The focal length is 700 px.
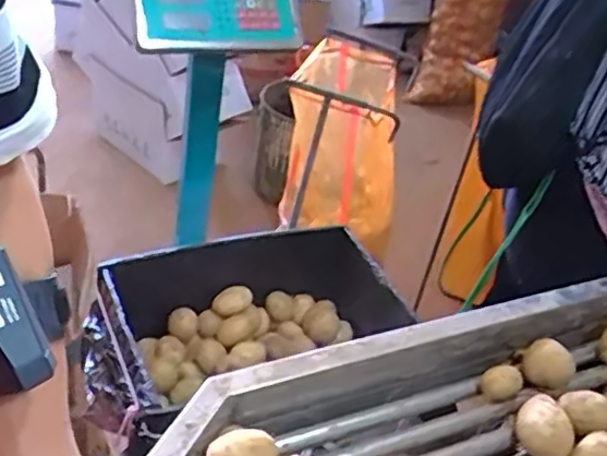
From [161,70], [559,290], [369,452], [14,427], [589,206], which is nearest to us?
[14,427]

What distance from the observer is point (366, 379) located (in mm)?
679

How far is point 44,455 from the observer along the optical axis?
372 millimetres

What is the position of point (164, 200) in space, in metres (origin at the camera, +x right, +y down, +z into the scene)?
(-0.455, -0.091, 2.276)

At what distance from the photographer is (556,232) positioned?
102.5 centimetres

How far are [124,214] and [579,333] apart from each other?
1.800 m

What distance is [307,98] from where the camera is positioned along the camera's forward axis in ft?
4.629

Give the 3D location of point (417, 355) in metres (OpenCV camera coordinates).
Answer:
(0.113, 0.125, 0.692)

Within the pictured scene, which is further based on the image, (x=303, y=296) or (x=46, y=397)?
(x=303, y=296)

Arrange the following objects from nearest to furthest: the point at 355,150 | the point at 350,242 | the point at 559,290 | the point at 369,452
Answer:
the point at 369,452 < the point at 559,290 < the point at 350,242 < the point at 355,150

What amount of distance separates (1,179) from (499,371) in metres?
0.526

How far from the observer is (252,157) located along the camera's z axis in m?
2.275

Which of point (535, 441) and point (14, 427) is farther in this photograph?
point (535, 441)

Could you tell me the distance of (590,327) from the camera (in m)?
0.783

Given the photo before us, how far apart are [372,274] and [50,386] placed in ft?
2.280

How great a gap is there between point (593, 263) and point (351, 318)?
1.169 feet

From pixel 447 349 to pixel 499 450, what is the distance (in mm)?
105

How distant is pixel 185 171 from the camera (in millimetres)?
1128

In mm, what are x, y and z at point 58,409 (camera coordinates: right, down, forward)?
(-137, 101, 388)

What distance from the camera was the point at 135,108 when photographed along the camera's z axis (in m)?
2.125

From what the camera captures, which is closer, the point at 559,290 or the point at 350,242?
the point at 559,290

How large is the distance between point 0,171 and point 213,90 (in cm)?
69.4

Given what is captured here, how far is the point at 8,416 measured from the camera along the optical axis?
370 mm
